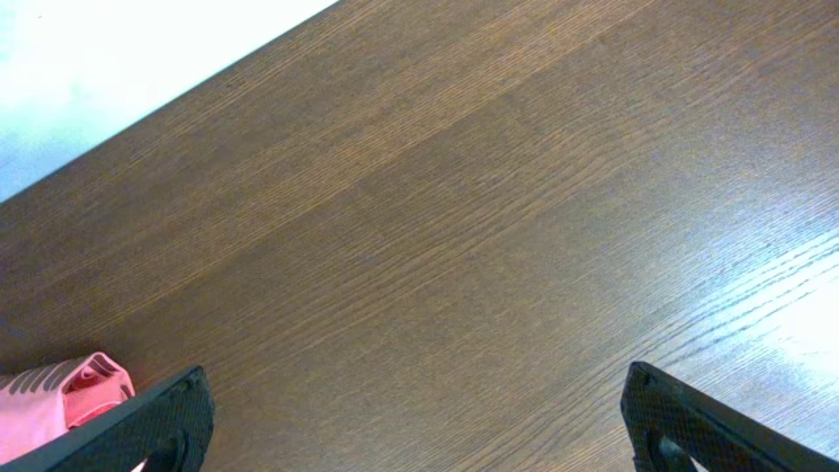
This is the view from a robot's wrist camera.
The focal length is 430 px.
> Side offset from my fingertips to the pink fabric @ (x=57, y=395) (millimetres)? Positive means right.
-264
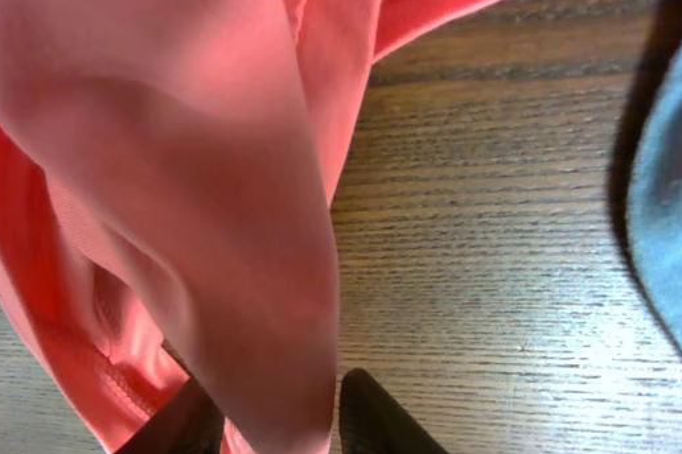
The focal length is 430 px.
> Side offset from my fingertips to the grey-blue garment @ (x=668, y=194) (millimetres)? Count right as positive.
76
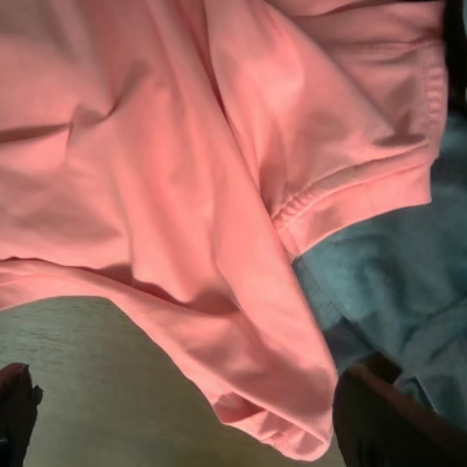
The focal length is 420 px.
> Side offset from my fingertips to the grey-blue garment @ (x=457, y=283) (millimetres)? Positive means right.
115
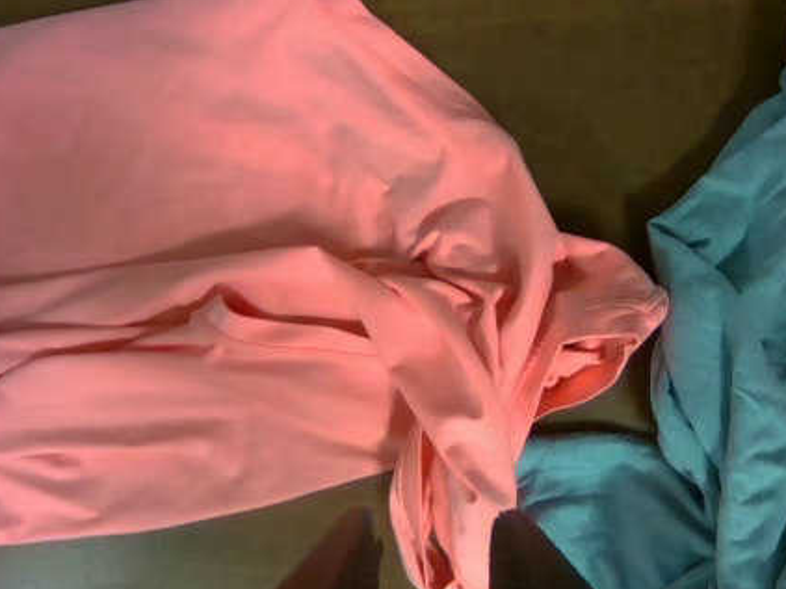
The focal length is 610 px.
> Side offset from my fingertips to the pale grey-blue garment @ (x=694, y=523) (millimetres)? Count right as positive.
142
